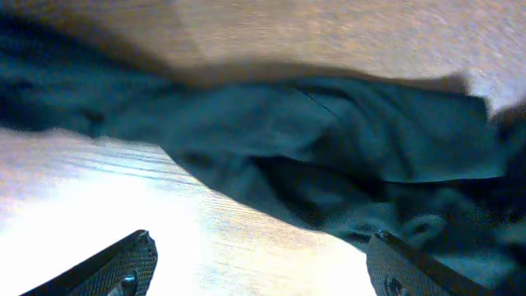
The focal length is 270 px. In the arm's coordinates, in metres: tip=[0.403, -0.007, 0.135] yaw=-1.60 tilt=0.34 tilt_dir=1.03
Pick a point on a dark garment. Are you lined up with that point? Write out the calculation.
Dark garment: at (339, 152)
Spot straight below the gripper: (310, 146)
Offset right in the picture ≈ 0.024 m
Offset up in the picture ≈ -0.003 m
Picture right, in the arm's axes = (cos(yaw), sin(yaw)) = (cos(-1.60), sin(-1.60)) = (-0.029, -1.000)
Picture up, in the arm's axes = (-sin(yaw), cos(yaw)) = (1.000, -0.029)
Move = offset right * picture right + offset up * picture up = 0.024 * (-0.029, -1.000) + (-0.003) * (1.000, -0.029) = (-0.004, -0.024) m
Target = tip + move = (0.403, -0.007) + (-0.004, -0.024) = (0.399, -0.031) m
Distance to move = sqrt((-0.004)^2 + (-0.024)^2) = 0.024 m
Lined up (within 0.02 m)? 0.024 >= 0.02, so no
